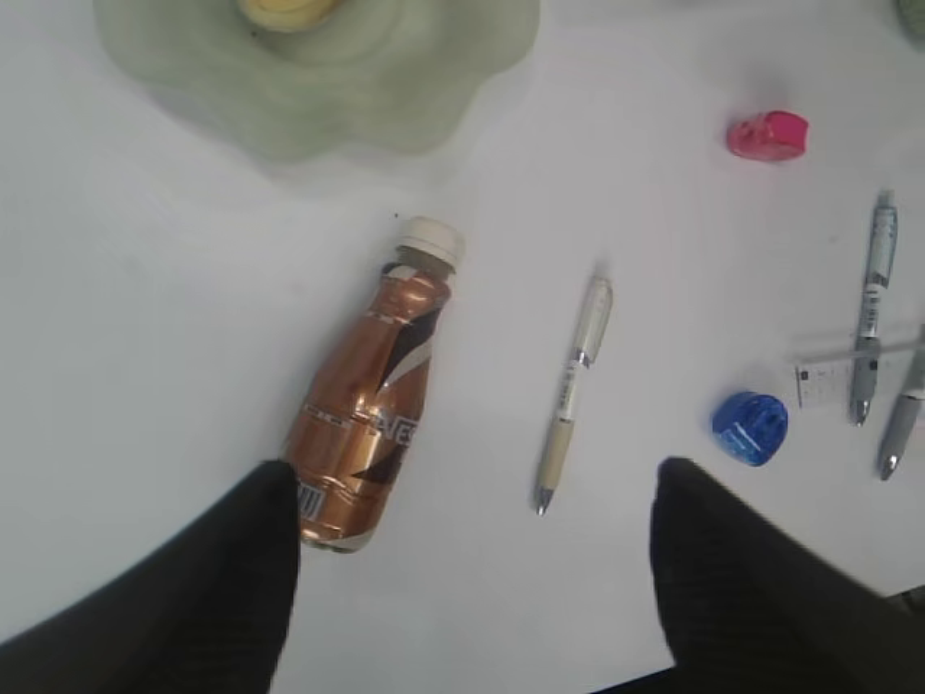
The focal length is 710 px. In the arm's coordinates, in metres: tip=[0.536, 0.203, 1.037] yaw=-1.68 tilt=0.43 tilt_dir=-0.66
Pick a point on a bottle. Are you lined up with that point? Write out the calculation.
Bottle: at (354, 427)
Going straight down, the gripper lands at: (361, 389)
Gap right in the image ≈ -0.003 m
Gap up in the image ≈ -0.017 m
Image right, in the arm's axes = (cos(yaw), sin(yaw)) = (cos(-1.68), sin(-1.68)) = (-0.109, -0.994)
Image up, in the arm's axes = (-sin(yaw), cos(yaw)) = (0.994, -0.109)
Move = gap right * image right + gap up * image up = -0.003 * (-0.109, -0.994) + (-0.017) * (0.994, -0.109) = (-0.017, 0.005) m
New position = tip + move = (0.536, 0.203) + (-0.017, 0.005) = (0.519, 0.208) m
Distance to move = sqrt((-0.017)^2 + 0.005^2) = 0.018 m
Lined up (within 0.02 m)? 0.018 < 0.02, so yes
